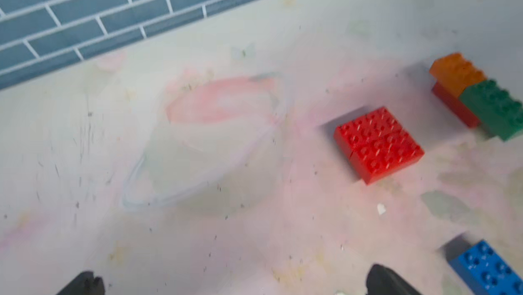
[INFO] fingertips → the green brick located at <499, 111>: 34.8 cm
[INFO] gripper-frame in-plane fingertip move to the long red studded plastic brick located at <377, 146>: right: 15.4 cm, down: 7.6 cm
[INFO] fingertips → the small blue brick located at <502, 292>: 27.2 cm
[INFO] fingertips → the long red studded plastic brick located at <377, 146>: 25.6 cm
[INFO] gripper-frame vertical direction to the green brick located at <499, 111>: down
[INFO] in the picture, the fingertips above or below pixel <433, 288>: above
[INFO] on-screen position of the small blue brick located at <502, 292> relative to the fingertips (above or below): below
